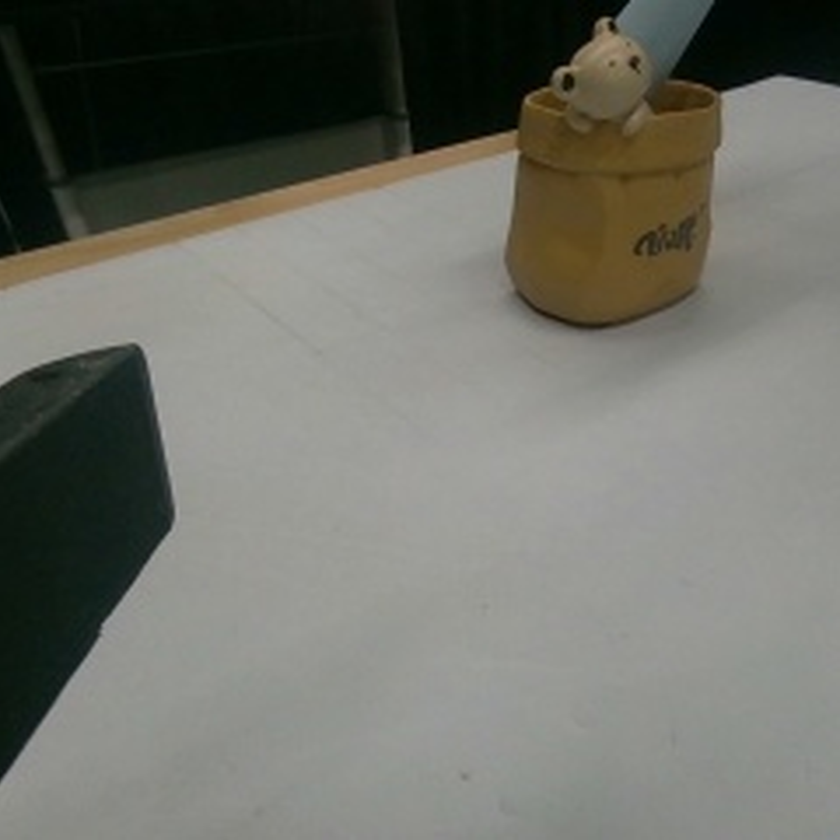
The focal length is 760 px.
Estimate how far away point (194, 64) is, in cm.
154.9
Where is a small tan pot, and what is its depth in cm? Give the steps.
Location: (610, 225)
Edges: (516, 190), (707, 211)
Size in the image = sqrt((707 - 516)^2 + (211 - 190)^2) = 192 px
Actual size ≈ 7.4 cm
Depth = focal length * actual size / size in the image = 760 * 7.4 / 192 = 29.3 cm
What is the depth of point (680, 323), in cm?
30.0
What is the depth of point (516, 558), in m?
0.20
